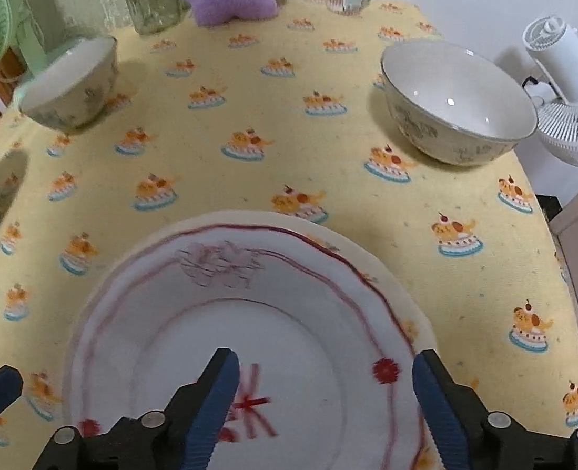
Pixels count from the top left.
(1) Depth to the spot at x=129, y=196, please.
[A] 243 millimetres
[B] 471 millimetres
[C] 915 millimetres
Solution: A
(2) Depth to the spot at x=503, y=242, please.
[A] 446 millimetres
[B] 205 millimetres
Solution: B
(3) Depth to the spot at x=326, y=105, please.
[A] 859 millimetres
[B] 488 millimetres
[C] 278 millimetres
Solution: C
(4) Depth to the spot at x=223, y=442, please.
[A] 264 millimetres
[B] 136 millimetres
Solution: B
